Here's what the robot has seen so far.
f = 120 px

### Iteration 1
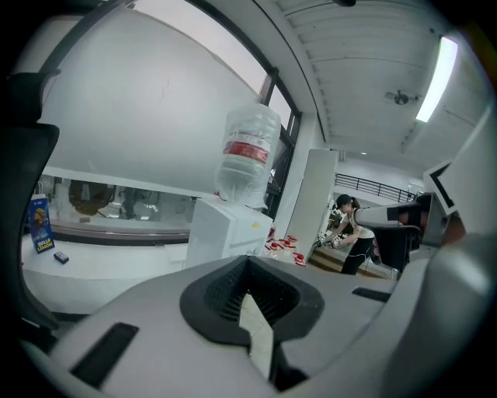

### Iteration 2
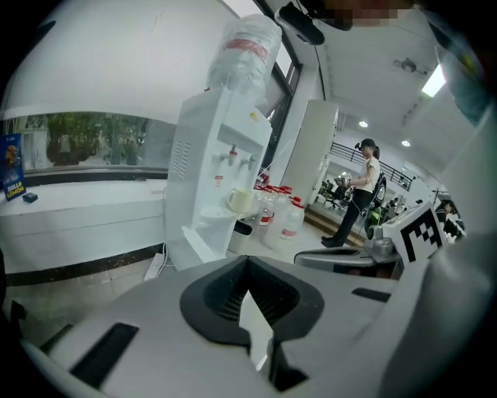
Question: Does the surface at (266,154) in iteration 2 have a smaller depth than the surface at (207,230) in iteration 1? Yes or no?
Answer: no

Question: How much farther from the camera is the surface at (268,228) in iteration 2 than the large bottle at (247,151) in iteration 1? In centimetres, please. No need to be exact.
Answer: 64 centimetres

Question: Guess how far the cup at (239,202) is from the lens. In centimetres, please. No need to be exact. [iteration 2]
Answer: about 46 centimetres

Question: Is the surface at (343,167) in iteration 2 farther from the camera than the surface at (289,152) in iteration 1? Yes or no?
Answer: yes

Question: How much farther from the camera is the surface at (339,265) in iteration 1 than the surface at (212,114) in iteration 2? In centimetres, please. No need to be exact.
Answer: 150 centimetres

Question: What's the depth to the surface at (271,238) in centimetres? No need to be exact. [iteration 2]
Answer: about 104 centimetres

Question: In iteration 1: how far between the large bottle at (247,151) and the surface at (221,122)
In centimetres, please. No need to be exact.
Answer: about 68 centimetres

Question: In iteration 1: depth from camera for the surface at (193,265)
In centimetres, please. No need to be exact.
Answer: about 51 centimetres

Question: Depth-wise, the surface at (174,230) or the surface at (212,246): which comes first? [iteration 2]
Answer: the surface at (174,230)

